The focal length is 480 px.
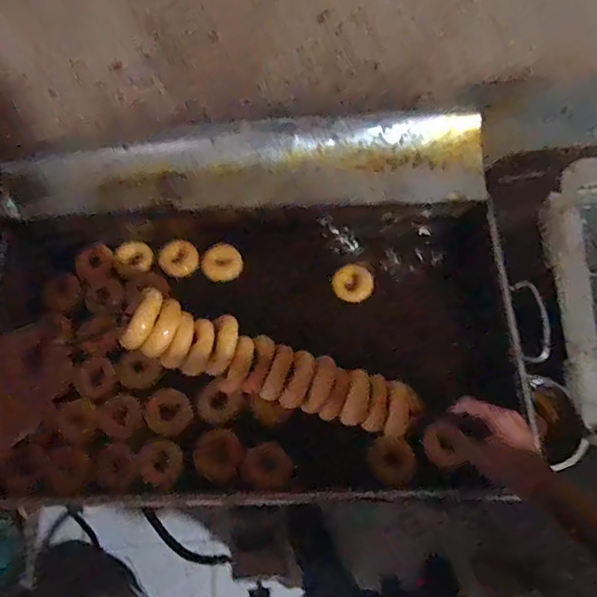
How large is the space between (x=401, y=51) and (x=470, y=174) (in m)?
0.246

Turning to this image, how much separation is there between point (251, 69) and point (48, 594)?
4.307 ft

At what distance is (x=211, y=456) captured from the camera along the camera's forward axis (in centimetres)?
77.1

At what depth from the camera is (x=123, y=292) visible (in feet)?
2.953

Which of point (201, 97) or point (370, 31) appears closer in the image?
point (370, 31)

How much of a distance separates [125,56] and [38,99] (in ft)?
0.464

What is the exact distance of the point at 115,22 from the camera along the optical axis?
1.984 feet

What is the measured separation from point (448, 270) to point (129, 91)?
60.0 cm

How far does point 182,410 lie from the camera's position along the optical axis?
0.786m

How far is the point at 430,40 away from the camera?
25.60 inches

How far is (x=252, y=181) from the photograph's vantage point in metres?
0.858

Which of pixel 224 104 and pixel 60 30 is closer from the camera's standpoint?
pixel 60 30

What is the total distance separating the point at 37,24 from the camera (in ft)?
1.914

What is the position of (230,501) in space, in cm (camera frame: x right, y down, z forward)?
(-10.9, 32.5, 75.7)

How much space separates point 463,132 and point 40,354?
0.805 m

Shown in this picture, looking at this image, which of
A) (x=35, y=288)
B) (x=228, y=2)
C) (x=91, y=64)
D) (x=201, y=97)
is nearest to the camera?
(x=228, y=2)

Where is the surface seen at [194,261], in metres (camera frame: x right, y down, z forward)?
(-0.198, -0.071, 0.893)

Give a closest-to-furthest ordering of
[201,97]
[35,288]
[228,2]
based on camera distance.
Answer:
[228,2] → [201,97] → [35,288]

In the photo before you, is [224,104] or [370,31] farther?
[224,104]

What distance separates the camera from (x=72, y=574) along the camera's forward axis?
4.088 feet

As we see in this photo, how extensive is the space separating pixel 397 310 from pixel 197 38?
1.877 ft

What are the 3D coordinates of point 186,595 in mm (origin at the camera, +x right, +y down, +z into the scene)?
(-316, 839, 1329)

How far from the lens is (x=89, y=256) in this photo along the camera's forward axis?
88.1 centimetres
